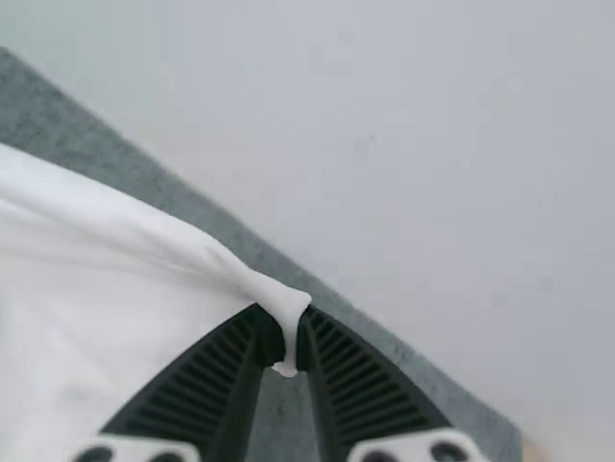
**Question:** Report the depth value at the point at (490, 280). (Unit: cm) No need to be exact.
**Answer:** 28 centimeters

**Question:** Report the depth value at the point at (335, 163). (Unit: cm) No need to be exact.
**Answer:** 26 centimeters

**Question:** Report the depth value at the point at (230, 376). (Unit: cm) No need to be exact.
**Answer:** 10 centimeters

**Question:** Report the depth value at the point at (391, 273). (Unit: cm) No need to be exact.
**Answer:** 32 centimeters

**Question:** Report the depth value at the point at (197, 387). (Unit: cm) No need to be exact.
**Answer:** 9 centimeters

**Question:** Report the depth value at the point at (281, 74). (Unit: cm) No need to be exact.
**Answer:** 24 centimeters

